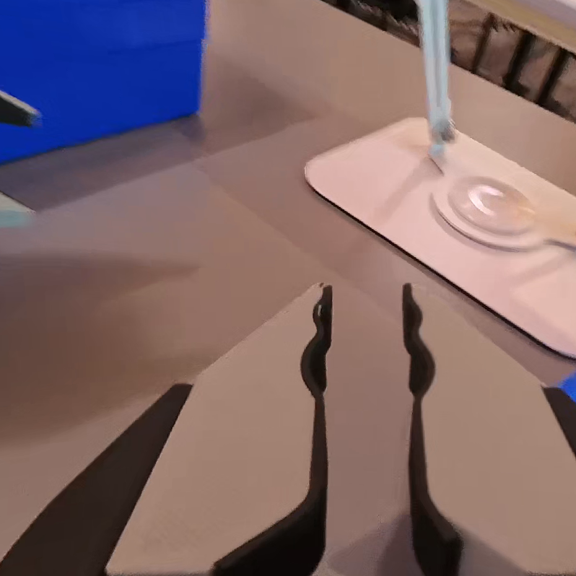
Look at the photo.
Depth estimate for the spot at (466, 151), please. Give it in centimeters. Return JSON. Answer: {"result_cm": 39.3}
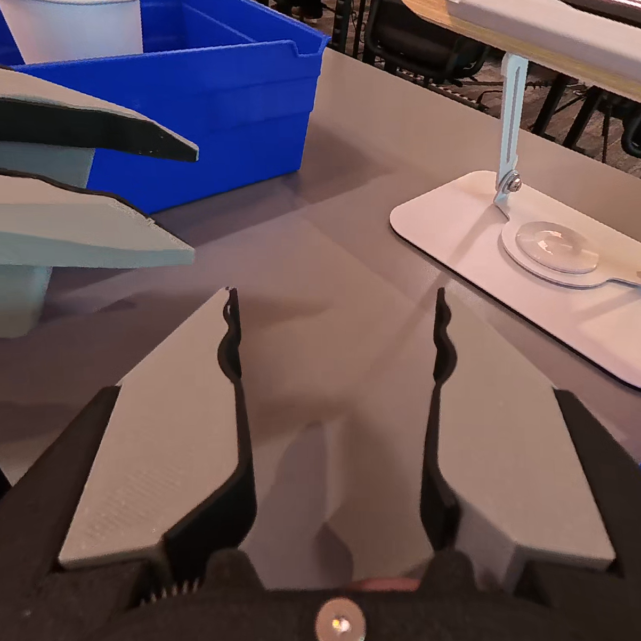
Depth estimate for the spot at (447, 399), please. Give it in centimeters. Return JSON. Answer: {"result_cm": 8.8}
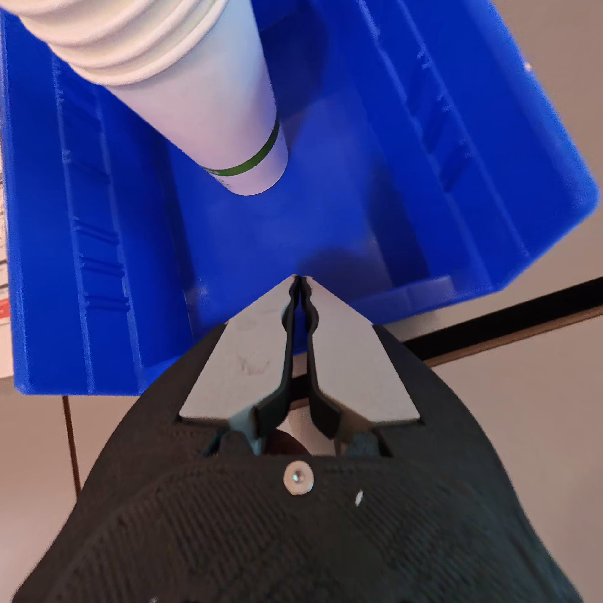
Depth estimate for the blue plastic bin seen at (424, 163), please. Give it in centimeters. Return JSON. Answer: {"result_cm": 13.8}
